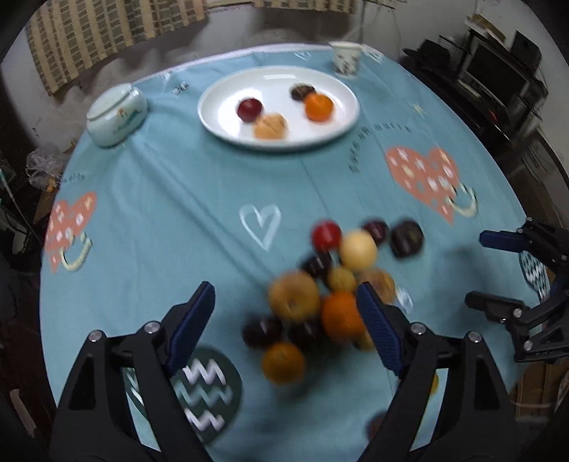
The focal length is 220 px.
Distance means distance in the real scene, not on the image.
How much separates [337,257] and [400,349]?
146 millimetres

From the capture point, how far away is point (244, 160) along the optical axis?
0.27m

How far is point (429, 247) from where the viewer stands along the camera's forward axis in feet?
0.73

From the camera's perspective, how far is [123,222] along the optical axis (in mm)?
227

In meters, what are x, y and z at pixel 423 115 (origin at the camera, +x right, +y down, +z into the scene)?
(0.280, -0.221, 0.332)

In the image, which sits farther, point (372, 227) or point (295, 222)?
point (295, 222)

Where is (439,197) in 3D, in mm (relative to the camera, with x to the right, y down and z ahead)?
(222, -40, 254)

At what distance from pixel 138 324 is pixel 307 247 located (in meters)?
0.20

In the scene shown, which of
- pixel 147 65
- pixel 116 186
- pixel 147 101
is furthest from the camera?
pixel 147 65

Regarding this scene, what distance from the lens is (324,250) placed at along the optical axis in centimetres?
20.4

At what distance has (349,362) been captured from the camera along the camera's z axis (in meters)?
0.17

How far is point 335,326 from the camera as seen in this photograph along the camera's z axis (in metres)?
0.16

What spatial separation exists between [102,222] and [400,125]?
498 mm

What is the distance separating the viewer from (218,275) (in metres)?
0.21

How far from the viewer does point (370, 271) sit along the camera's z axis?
18.9 cm

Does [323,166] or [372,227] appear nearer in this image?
[372,227]

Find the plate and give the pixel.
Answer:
(221, 124)

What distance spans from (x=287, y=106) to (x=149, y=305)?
0.35m
